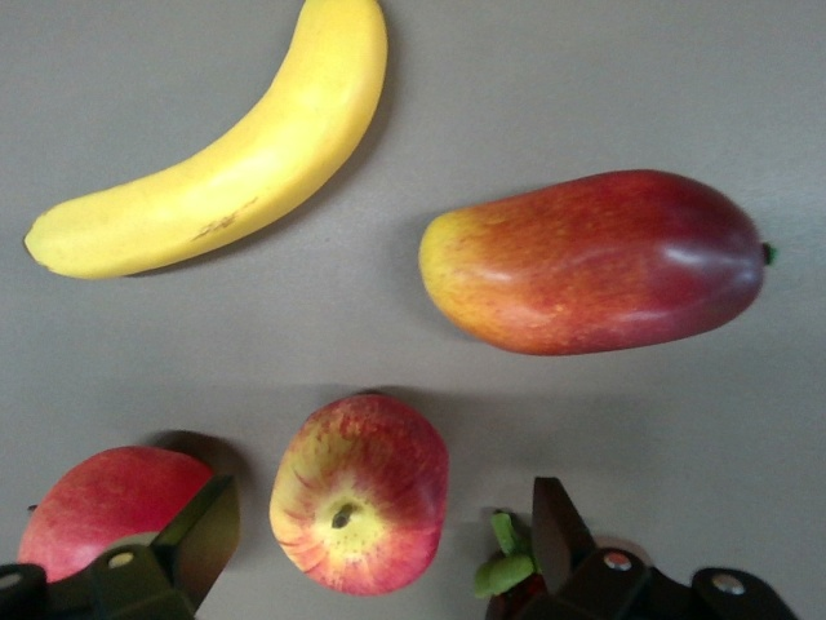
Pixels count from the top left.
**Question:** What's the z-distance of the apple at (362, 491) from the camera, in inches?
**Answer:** roughly 7.0 inches

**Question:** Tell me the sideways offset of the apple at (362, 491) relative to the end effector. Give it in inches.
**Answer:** left by 0.4 inches

